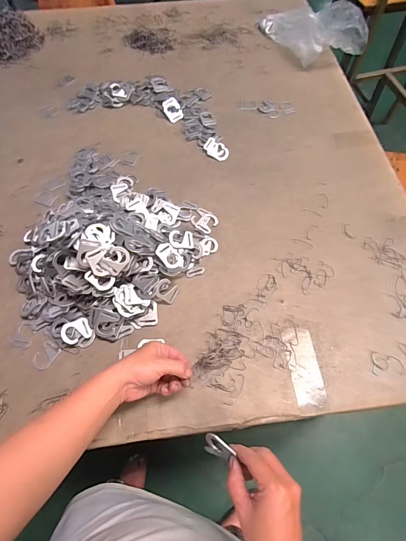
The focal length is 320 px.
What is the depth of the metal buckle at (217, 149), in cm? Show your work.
Edge pixels: (205, 142), (227, 158)
Physical size ~ 6.1 cm
Size in pixels = sqrt((227 - 205)**2 + (158 - 142)**2) = 27 px
Depth = focal length * physical size / size in pixels = 320 * 6.1 / 27 = 72.3 cm
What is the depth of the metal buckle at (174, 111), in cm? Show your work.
Edge pixels: (166, 99), (179, 121)
Physical size ~ 6.0 cm
Size in pixels = sqrt((179 - 166)**2 + (121 - 99)**2) = 26 px
Depth = focal length * physical size / size in pixels = 320 * 6.0 / 26 = 73.8 cm
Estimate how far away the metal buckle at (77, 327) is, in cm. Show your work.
Edge pixels: (61, 337), (89, 326)
Physical size ~ 5.1 cm
Size in pixels = sqrt((89 - 61)**2 + (337 - 326)**2) = 30 px
Depth = focal length * physical size / size in pixels = 320 * 5.1 / 30 = 54.4 cm
